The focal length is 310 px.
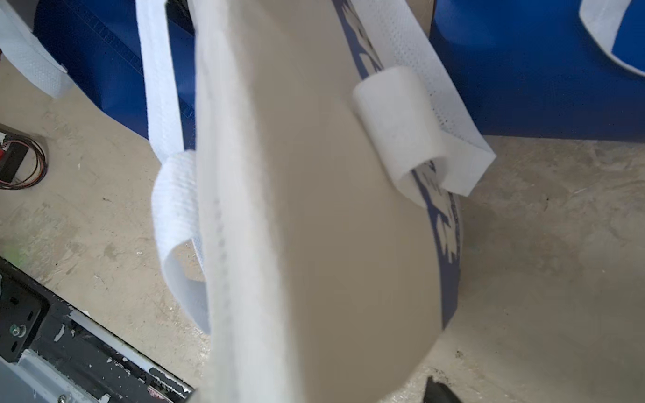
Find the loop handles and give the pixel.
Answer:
(413,122)

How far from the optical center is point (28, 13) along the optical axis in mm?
206

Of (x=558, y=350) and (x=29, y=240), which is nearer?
(x=558, y=350)

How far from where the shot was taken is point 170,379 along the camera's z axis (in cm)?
30.5

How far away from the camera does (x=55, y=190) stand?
0.419 m

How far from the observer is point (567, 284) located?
25.3 cm

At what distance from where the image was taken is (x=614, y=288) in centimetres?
24.5

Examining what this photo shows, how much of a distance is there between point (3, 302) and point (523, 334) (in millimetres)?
566

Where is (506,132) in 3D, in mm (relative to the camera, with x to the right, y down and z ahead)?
(163, -56, 287)

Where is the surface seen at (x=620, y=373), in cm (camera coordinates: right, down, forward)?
(22.1, 11.9, 22.8)

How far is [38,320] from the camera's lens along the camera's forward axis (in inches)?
14.02

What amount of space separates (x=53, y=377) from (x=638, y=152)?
2.004ft

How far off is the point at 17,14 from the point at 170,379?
29.8 centimetres

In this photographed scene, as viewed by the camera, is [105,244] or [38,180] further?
[38,180]

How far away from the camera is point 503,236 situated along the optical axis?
0.902ft

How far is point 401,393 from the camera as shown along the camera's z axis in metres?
0.255

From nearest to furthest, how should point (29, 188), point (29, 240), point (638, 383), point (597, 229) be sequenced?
point (638, 383), point (597, 229), point (29, 240), point (29, 188)

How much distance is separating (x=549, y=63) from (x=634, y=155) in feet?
0.468
